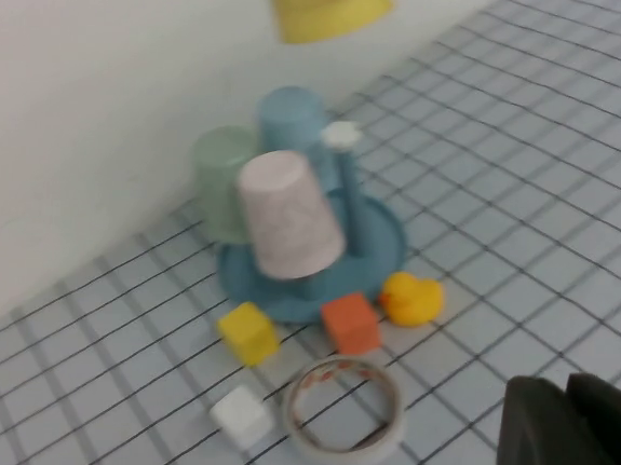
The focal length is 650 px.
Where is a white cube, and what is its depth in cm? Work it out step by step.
Position in the image: (239, 412)
Edges: (225, 397), (261, 437)
Apparent size = √((261 − 225)² + (437 − 397)²) = 54 px
Real size ≈ 4.0 cm
Depth = focal length × real size / apparent size = 650 × 4.0 / 54 = 48.1 cm
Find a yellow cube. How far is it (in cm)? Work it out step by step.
Position in the image: (248, 331)
Edges: (233, 309), (265, 357)
Apparent size = √((265 − 233)² + (357 − 309)²) = 58 px
Real size ≈ 4.7 cm
Depth = focal length × real size / apparent size = 650 × 4.7 / 58 = 52.7 cm
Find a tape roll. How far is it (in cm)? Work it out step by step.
Position in the image: (382, 441)
Edges: (283, 412), (403, 412)
Apparent size = 403 − 283 = 120 px
Real size ≈ 8.9 cm
Depth = focal length × real size / apparent size = 650 × 8.9 / 120 = 48.2 cm
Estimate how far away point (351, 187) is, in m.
0.562
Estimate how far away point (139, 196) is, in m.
0.671
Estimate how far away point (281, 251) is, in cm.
51.7
